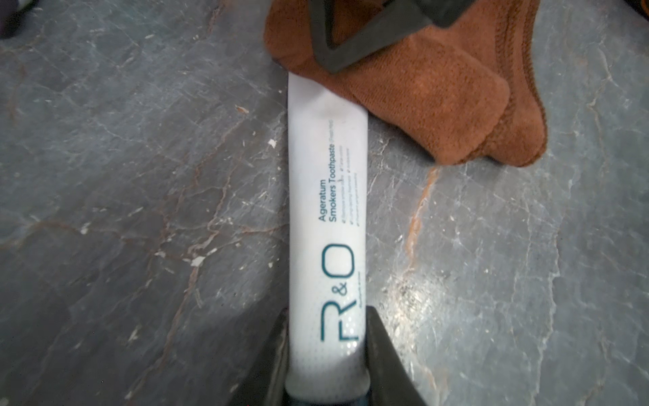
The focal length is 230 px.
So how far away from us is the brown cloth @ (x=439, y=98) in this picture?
It's 11.0 centimeters away.
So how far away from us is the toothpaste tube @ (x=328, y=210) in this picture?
It's 9.2 centimeters away.
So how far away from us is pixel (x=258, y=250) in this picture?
It's 10.5 centimeters away.
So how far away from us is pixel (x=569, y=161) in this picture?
It's 15.5 centimeters away.
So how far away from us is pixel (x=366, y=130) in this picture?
It's 12.4 centimeters away.
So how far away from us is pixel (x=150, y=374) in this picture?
It's 8.5 centimeters away.
